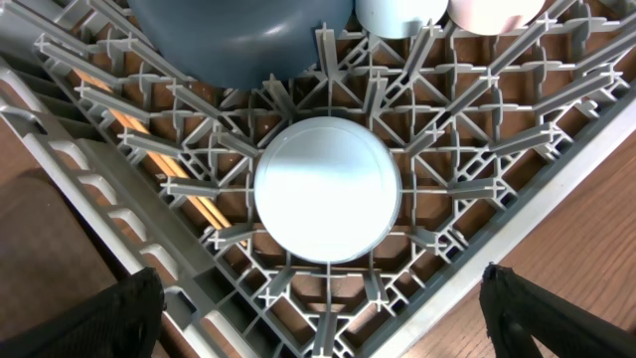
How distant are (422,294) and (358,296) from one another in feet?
0.190

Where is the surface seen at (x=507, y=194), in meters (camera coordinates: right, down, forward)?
(0.174, 0.015, 0.290)

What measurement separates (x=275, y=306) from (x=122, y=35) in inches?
12.37

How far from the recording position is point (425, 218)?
0.296m

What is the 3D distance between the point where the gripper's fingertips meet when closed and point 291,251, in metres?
0.135

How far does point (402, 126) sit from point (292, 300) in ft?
0.625

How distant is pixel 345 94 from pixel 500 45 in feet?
0.483

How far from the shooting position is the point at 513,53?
0.246 m

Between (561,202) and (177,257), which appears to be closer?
(177,257)

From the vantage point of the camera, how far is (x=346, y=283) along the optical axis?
0.301m

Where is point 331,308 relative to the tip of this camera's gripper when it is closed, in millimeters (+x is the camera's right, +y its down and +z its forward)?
(15, 88, 206)

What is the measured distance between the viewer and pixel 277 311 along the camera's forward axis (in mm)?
301

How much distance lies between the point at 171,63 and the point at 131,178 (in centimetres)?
11.7

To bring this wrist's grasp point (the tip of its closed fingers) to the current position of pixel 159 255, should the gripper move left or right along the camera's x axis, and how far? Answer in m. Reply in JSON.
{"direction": "left", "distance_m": 0.124}

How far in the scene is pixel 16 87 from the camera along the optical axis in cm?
27.8

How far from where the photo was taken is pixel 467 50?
30.0 cm

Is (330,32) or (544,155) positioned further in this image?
(544,155)

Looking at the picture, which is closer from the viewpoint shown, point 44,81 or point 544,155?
point 544,155

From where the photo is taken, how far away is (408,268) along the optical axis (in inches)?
11.53

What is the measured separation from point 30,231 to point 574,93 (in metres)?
0.538

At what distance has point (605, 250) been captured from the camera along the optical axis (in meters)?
0.283

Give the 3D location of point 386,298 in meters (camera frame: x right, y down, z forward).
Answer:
(0.059, 0.101, 0.269)

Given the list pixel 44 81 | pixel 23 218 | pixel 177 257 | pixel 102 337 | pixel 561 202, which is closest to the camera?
pixel 102 337

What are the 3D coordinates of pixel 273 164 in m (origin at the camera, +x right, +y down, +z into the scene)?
(-0.029, -0.009, 0.224)

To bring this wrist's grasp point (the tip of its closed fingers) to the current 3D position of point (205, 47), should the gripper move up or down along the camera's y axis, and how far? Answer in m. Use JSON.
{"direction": "up", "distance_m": 0.129}

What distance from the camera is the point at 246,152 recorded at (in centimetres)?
27.9

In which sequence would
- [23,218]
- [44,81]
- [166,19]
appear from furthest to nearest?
[23,218] > [44,81] > [166,19]
